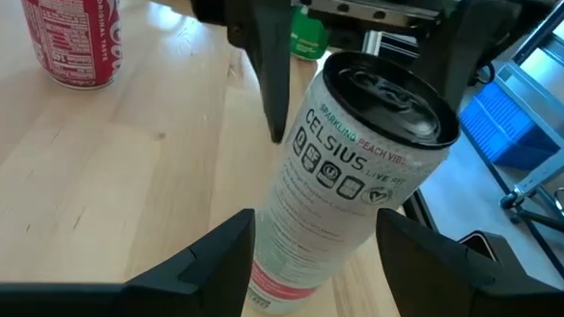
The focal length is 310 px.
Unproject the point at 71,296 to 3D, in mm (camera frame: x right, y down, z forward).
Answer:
(-24, 16, 35)

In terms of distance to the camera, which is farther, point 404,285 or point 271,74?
point 271,74

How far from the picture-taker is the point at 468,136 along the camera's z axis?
8.041 ft

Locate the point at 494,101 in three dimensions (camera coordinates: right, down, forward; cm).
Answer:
(159.5, -42.2, 231.1)

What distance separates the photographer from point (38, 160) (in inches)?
8.80

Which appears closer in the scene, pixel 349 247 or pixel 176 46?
pixel 349 247

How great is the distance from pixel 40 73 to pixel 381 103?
311mm

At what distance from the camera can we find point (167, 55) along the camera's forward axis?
0.365m

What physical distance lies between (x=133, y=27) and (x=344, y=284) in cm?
37.3

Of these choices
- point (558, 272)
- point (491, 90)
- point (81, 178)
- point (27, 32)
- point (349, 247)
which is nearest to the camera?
point (349, 247)

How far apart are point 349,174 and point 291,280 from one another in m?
0.076

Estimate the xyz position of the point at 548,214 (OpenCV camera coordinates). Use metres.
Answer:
(1.622, 0.339, 1.855)

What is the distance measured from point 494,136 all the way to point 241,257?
103.96 inches

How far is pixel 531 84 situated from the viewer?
2.296 metres

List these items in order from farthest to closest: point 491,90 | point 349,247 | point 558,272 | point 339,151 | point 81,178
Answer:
point 491,90 > point 558,272 > point 81,178 > point 349,247 > point 339,151

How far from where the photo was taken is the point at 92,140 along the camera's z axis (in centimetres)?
25.0

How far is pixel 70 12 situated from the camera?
23.2 cm

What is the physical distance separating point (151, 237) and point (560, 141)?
237.5 centimetres

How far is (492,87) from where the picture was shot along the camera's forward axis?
7.792ft

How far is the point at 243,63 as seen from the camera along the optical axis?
0.405 meters

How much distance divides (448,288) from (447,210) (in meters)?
1.898

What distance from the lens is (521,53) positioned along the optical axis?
8.428 ft

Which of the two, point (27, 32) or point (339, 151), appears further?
point (27, 32)
